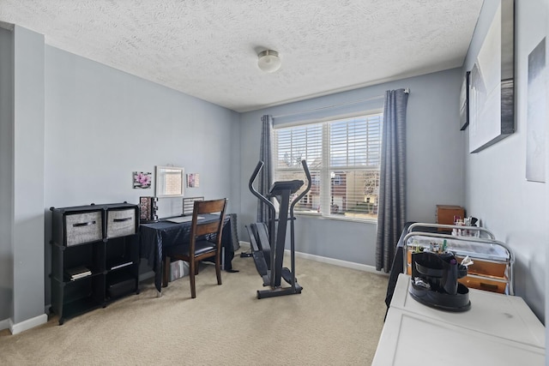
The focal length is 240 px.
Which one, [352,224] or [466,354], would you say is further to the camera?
[352,224]

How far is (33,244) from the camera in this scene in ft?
6.73

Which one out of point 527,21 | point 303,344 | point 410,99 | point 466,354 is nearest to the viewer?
point 466,354

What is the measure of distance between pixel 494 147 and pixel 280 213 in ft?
6.02

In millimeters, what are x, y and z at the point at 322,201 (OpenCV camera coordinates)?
(737, 287, 3623)

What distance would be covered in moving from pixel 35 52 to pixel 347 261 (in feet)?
13.2

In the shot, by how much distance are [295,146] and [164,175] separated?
2.02 meters

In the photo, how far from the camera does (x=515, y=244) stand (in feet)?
3.92

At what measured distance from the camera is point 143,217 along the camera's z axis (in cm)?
292

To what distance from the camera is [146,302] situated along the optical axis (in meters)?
2.40

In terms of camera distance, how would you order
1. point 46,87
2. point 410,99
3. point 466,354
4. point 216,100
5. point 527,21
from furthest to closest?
point 216,100, point 410,99, point 46,87, point 527,21, point 466,354

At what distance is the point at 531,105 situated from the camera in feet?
3.23

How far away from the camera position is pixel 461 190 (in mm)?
2631

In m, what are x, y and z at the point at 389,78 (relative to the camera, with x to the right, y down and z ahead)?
(1.43, -1.31, 2.98)

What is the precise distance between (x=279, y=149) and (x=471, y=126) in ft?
8.49

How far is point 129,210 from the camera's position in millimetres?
2484

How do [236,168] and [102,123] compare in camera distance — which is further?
[236,168]

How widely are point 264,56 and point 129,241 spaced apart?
2.49 metres

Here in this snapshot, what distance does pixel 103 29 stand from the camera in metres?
2.04

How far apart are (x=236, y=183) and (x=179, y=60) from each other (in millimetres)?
2301

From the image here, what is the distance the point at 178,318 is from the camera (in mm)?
2123

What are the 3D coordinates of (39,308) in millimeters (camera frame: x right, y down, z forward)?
(-2044, 1087, 2068)

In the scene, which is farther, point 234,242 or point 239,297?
point 234,242
